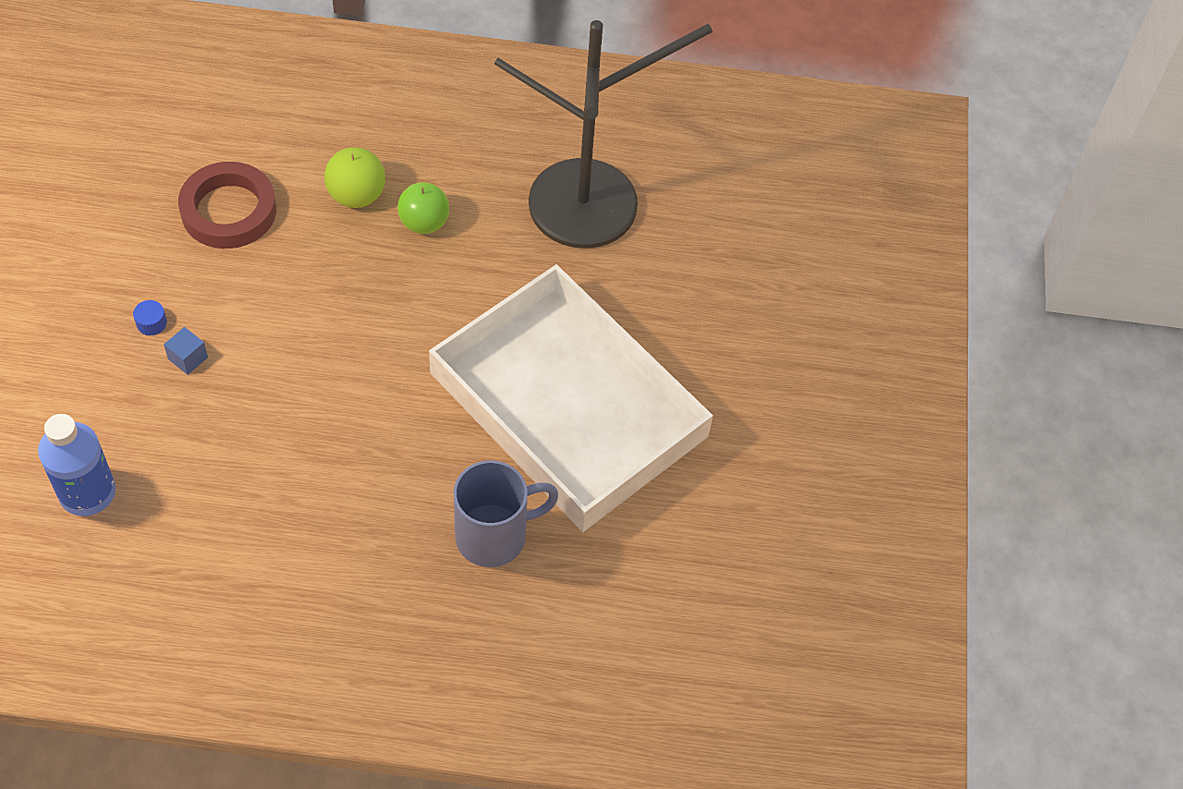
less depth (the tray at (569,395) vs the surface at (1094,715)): the tray at (569,395)
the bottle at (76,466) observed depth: 1.73 meters
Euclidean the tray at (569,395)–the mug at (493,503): 0.16 meters
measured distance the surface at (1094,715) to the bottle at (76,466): 1.66 meters
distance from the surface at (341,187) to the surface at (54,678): 0.65 meters
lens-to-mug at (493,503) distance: 1.84 meters
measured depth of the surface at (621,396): 1.92 meters
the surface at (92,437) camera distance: 1.75 meters
